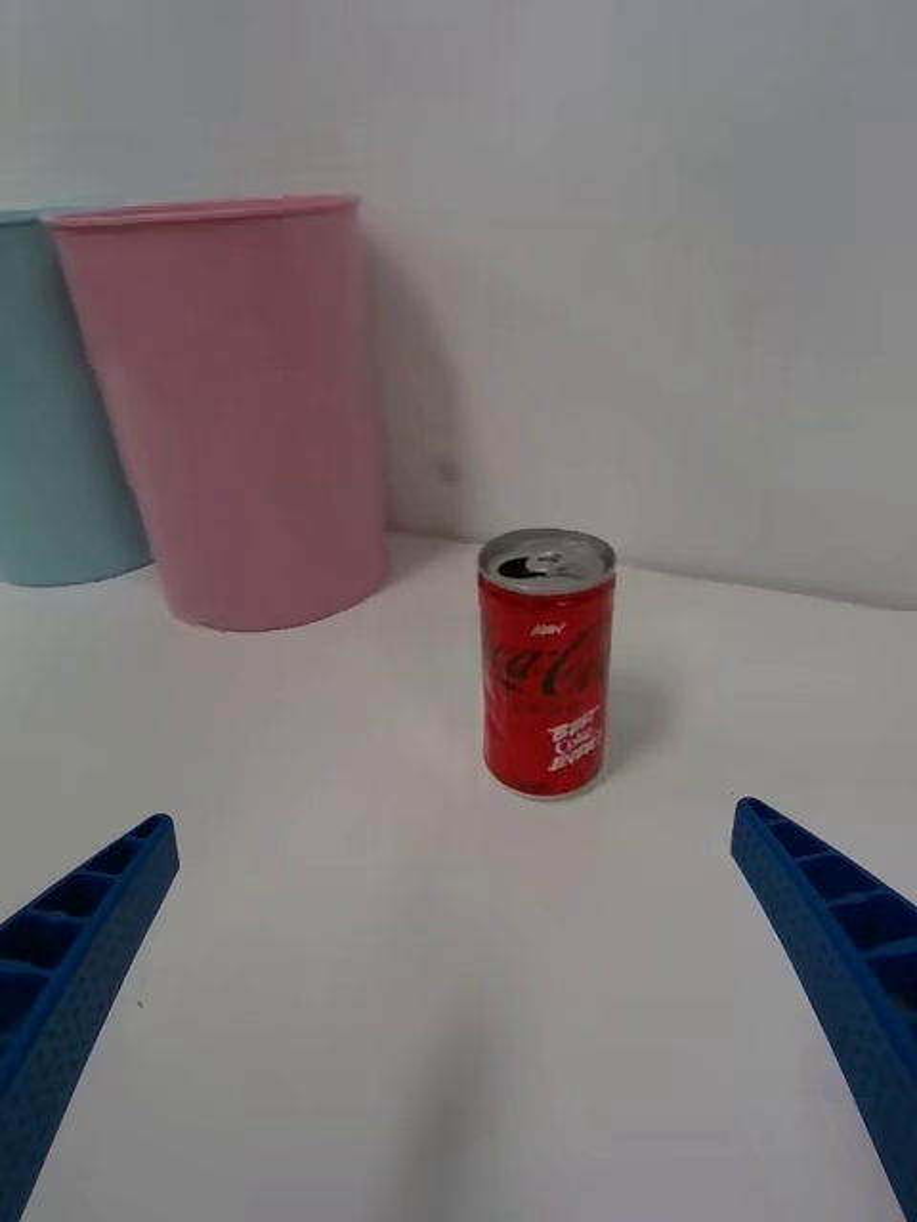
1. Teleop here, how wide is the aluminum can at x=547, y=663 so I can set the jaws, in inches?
1.9 in.
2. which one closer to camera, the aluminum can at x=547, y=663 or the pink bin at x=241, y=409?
The aluminum can.
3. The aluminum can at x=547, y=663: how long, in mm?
111 mm.
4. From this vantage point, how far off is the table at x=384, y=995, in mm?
242 mm.
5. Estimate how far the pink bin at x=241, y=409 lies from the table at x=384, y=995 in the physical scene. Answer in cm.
27.9 cm.
